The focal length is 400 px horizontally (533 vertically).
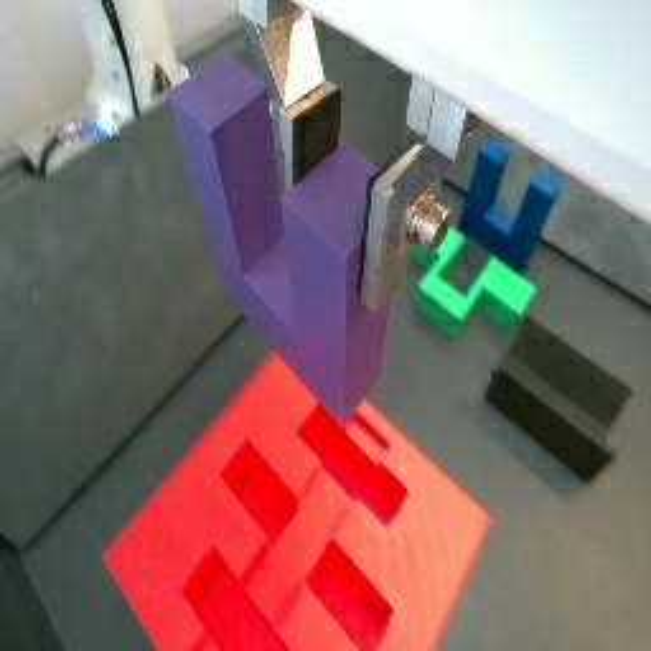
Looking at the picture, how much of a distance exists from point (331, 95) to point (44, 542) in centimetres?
42.0

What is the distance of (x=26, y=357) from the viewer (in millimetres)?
374

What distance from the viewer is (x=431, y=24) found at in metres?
0.074

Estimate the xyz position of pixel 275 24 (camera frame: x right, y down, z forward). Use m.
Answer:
(-0.013, -0.069, 0.119)

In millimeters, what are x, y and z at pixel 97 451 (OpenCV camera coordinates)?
(-227, 95, 408)

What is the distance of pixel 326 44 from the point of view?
0.572m

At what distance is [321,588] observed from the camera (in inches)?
13.98

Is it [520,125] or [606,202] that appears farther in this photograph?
[606,202]

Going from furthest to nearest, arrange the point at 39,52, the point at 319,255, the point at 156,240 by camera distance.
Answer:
the point at 39,52, the point at 156,240, the point at 319,255

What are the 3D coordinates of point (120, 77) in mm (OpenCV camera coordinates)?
(-285, -272, 571)

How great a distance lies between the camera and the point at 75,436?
396 mm

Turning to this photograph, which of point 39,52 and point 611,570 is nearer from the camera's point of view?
point 611,570

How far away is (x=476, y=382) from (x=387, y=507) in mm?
172

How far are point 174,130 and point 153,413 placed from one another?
24.1 centimetres

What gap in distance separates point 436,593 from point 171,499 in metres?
0.227

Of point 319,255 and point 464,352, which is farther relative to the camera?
point 464,352

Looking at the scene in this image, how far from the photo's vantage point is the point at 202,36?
89.9cm

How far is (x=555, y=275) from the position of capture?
543mm

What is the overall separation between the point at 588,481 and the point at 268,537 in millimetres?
327

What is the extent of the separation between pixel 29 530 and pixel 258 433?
0.750 feet

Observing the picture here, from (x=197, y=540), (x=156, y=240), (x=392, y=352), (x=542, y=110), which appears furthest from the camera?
(x=392, y=352)

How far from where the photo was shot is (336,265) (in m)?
0.134

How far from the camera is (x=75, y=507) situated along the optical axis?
394 millimetres
